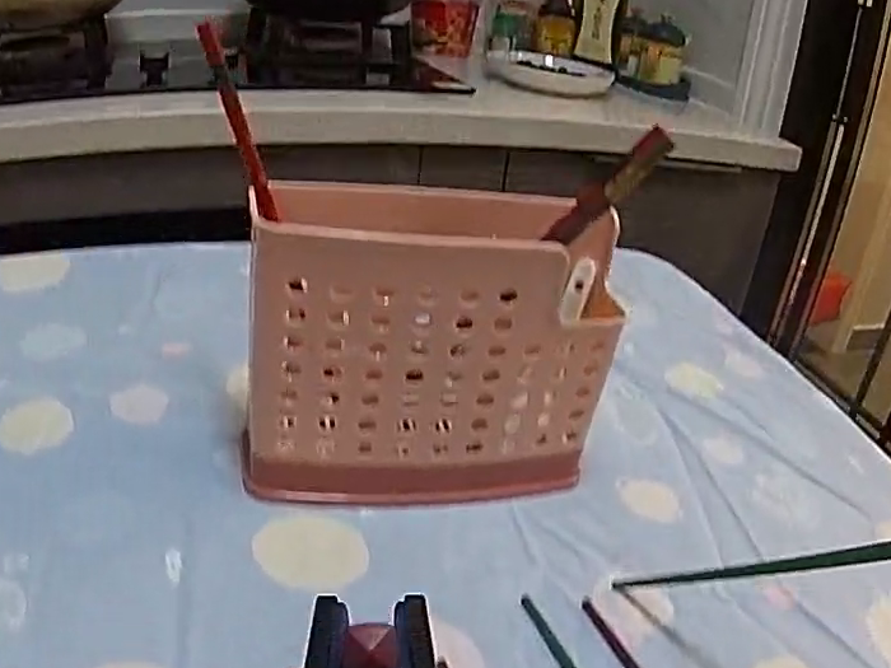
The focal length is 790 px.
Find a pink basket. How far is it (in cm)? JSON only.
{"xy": [420, 354], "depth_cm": 35.8}
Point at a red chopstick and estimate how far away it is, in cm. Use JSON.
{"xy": [209, 38], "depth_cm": 31.4}
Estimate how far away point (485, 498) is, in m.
0.409
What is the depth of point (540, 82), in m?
1.058
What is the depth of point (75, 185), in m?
0.823
